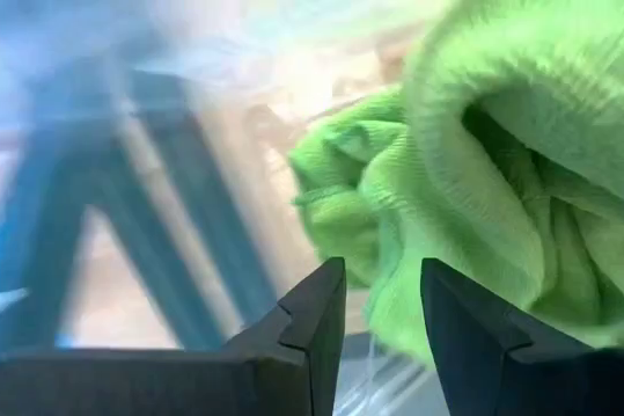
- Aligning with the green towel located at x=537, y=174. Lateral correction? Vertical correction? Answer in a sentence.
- Correction is 5.3 centimeters to the right and 2.4 centimeters up.
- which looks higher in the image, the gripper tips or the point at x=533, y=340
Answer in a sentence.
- In the image, the gripper tips appear higher than the point at x=533, y=340.
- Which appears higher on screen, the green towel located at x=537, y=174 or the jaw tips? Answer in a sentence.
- The green towel located at x=537, y=174 is higher in the image.
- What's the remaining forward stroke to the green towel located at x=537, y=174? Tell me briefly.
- Looks like 2.9 centimeters.
